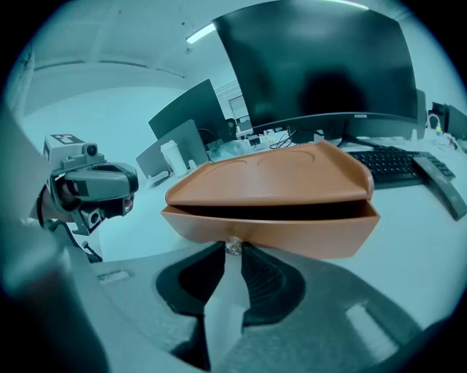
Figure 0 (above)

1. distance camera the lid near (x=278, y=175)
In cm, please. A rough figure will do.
12 centimetres
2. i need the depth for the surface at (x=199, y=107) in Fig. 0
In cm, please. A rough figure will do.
59 centimetres
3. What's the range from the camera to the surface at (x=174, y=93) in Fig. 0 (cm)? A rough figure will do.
216 centimetres
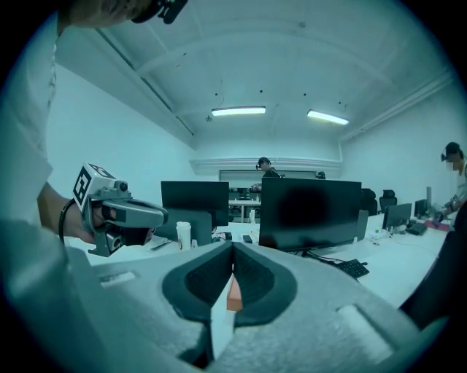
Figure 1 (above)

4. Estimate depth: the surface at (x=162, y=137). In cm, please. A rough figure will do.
224 centimetres
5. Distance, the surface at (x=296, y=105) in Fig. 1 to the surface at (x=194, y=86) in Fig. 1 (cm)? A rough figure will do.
255 centimetres
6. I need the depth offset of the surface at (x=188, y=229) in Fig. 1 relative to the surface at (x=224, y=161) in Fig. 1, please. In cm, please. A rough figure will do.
-281 centimetres
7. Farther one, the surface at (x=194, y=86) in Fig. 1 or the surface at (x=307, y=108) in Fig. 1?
the surface at (x=307, y=108) in Fig. 1
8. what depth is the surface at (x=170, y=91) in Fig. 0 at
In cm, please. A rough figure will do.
204 centimetres
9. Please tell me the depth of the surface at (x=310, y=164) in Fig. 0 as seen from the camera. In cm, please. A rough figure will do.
12 centimetres
